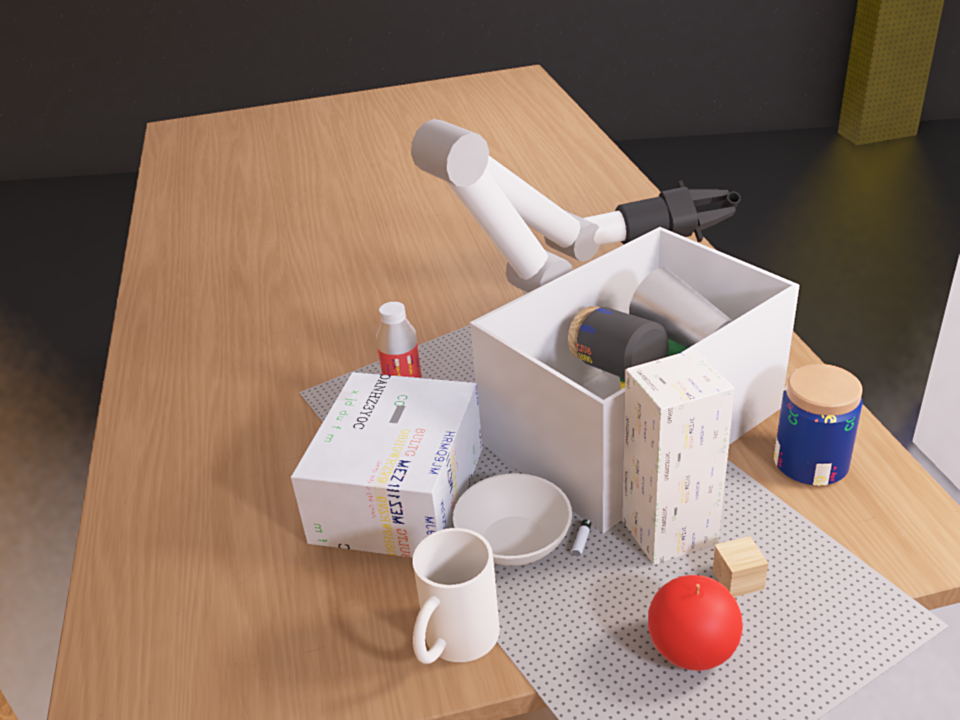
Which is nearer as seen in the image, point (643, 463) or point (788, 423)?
point (643, 463)

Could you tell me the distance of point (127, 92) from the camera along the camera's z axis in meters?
3.801

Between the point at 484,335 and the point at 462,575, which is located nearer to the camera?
the point at 462,575

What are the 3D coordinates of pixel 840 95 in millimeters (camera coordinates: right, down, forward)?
(1455, -1068, 3781)

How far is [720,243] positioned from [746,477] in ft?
7.293

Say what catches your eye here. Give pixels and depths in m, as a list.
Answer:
- block (740,566): 0.876 m
- cup (676,308): 1.024 m

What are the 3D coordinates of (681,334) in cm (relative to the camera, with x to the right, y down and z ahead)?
(22.0, -2.8, 102.4)

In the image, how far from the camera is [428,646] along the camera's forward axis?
0.871 m

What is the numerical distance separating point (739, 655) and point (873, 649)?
118 millimetres

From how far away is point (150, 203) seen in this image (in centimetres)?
173.5

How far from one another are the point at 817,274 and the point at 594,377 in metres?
1.977

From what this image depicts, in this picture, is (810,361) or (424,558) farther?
(810,361)

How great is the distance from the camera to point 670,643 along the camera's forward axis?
79.8 centimetres

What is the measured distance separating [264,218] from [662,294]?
2.830 ft

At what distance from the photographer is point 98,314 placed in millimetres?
3041

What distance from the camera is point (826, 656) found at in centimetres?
83.2

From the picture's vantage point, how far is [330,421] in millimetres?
1004

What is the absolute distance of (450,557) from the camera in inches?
34.31
